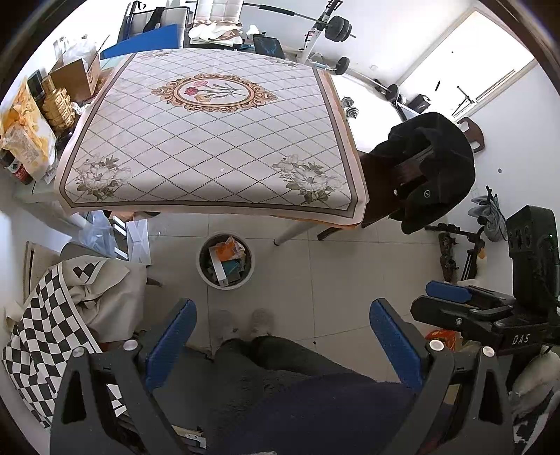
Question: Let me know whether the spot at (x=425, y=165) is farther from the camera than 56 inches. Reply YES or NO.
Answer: NO.

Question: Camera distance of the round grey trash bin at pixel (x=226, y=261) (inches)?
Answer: Roughly 35.4 inches.

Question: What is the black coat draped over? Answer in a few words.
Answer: A brown chair beside the table

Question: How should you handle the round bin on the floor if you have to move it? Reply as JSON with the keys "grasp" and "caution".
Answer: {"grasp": "hold it by the rim or around its sides", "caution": "keep it upright so the rubbish inside doesn't spill"}

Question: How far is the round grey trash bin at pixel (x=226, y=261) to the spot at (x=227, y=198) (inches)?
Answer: Roughly 18.6 inches.

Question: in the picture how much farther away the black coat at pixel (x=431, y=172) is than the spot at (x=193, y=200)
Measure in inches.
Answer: Roughly 15.8 inches.

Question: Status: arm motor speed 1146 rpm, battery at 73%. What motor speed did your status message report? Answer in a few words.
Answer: 1146 rpm

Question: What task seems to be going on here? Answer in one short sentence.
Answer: It isn't clear, but someone seems to be sitting facing a table that has been left mostly clear.

